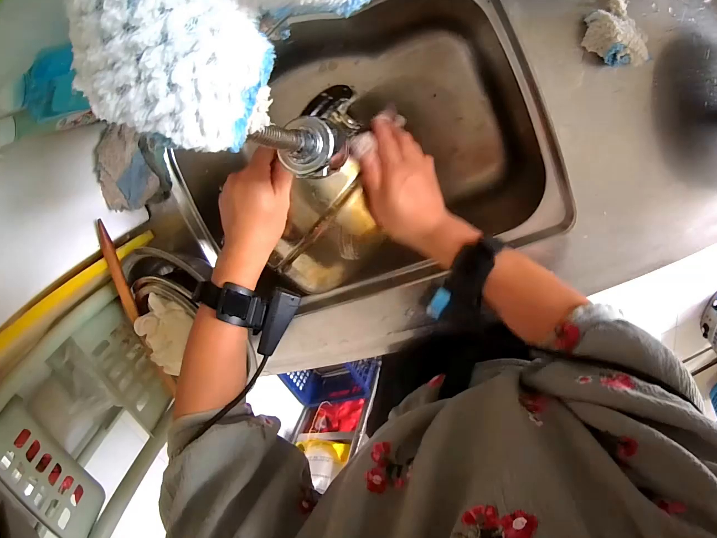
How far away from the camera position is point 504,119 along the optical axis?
0.44m

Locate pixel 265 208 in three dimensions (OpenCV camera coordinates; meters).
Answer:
(-0.087, -0.055, 0.303)

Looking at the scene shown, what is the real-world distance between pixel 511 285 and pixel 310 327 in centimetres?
32.3

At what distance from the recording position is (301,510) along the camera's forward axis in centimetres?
22.6

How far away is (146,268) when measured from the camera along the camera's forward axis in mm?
491

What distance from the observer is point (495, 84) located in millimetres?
424

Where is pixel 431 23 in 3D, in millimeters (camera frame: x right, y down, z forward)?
(98, -367, 405)

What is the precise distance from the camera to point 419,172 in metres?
0.34

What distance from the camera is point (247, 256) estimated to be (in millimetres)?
301

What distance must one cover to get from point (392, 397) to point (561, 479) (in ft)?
0.94

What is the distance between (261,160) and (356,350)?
31.3cm

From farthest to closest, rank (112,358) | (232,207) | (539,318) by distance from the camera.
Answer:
(112,358) > (232,207) > (539,318)

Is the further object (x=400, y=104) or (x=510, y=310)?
(x=400, y=104)

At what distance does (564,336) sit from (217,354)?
30.3 centimetres

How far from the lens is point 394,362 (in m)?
0.47

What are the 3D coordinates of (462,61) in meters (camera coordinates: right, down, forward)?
(0.149, -0.313, 0.427)

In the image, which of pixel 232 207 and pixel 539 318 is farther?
pixel 232 207

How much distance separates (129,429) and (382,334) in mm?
726

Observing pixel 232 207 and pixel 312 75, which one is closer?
pixel 232 207

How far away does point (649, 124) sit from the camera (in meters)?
0.26

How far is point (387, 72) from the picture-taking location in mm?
488

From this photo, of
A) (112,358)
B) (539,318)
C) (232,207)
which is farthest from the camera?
(112,358)

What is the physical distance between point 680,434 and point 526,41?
36.2cm
